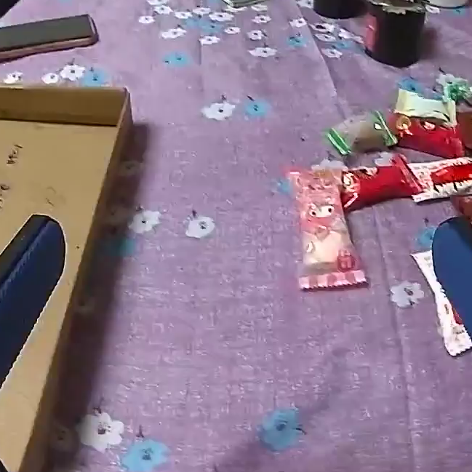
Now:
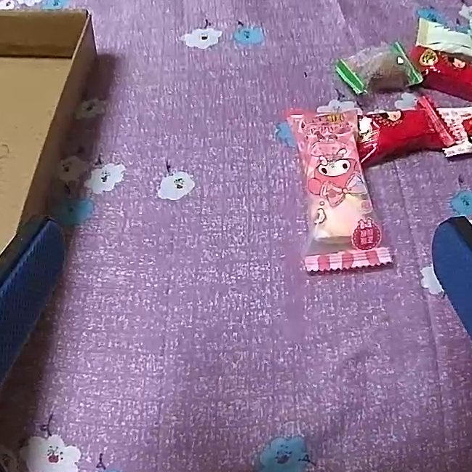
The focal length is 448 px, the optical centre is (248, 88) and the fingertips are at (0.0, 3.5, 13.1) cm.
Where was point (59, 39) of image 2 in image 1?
[102, 111]
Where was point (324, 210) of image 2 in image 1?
[313, 243]
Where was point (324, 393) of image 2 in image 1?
[313, 378]
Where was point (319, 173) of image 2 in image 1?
[310, 215]
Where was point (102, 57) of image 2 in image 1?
[137, 126]
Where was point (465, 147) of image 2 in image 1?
[430, 194]
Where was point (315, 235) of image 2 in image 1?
[306, 262]
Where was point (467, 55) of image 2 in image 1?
[438, 118]
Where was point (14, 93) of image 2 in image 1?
[65, 154]
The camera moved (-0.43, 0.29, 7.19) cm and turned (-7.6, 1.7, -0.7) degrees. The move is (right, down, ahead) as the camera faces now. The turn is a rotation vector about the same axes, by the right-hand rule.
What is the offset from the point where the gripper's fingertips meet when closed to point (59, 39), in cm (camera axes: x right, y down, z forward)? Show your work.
In image 1: (102, 111)
Lens distortion: too large to triangulate
Depth by eye ~ 28.4 cm
Right of the camera ~ -12.9 cm
Down from the camera ~ -3.3 cm
Offset = (right, down, depth) - fingertips = (-12.9, -3.3, 28.4) - (0.0, 3.5, 13.1) = (-12.9, -6.8, 15.3) cm
Would closing now pinch that exact spot? no
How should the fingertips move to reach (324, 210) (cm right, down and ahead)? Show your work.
In image 1: (313, 243)
Lens distortion: too large to triangulate
Depth by eye ~ 20.1 cm
Right of the camera ~ 3.5 cm
Down from the camera ~ 5.7 cm
Offset = (right, down, depth) - fingertips = (3.5, 5.7, 20.1) - (0.0, 3.5, 13.1) = (3.5, 2.2, 7.0) cm
Would closing now pinch that exact spot? no
